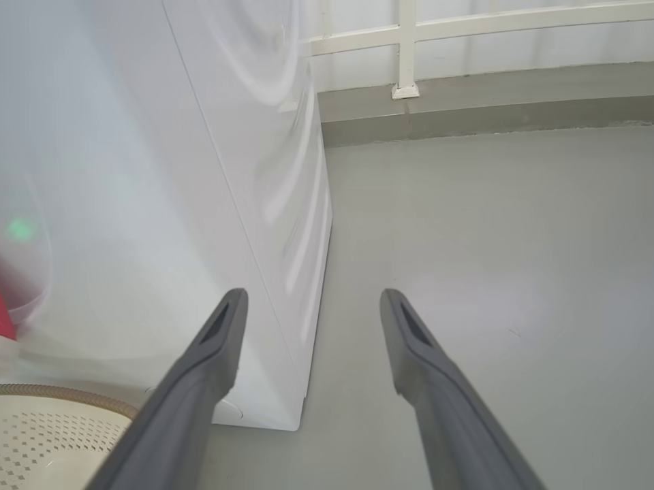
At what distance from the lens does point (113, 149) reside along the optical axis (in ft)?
0.445

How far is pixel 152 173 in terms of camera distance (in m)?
0.143

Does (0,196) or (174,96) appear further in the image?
(0,196)

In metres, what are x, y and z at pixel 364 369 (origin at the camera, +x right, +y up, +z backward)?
(0.051, -0.170, -0.456)

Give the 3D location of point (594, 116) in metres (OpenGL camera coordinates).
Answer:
(0.644, 0.310, -0.822)

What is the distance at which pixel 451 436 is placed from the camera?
0.060 metres

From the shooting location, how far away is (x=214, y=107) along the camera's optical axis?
185mm

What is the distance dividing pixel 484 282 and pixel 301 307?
31.5cm

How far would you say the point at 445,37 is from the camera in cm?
84.0

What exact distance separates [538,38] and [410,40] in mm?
371

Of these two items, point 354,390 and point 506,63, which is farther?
point 506,63

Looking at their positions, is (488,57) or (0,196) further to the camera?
(488,57)

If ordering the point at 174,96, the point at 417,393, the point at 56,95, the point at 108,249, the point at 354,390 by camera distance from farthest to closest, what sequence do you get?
the point at 354,390, the point at 108,249, the point at 174,96, the point at 56,95, the point at 417,393

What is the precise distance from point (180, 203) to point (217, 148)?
0.048m

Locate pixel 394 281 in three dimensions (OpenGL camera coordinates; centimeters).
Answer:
(11.3, -6.1, -56.5)

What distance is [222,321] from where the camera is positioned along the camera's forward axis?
85 millimetres

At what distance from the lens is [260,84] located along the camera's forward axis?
0.850 ft

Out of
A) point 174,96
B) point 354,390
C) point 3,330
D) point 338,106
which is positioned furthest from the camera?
point 338,106

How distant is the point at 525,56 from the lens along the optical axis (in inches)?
37.01

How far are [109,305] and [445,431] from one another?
24.0 centimetres

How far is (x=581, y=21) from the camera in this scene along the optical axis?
2.573 ft

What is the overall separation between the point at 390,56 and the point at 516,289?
2.304 feet

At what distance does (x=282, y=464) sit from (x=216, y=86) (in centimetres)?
39.9
